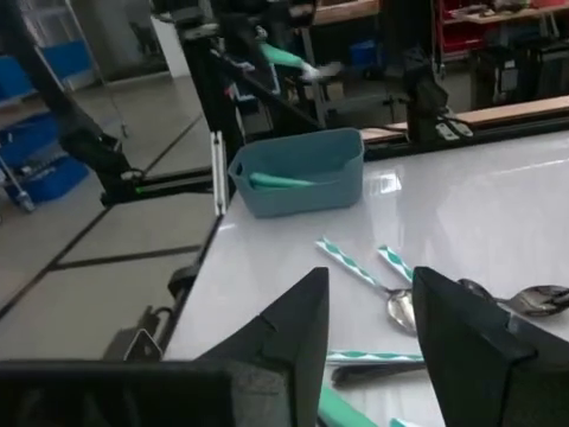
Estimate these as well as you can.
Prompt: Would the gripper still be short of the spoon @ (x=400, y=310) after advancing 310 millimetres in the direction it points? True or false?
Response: False

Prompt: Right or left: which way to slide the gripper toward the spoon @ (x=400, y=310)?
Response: Right

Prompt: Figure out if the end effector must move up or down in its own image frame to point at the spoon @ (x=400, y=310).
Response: Down

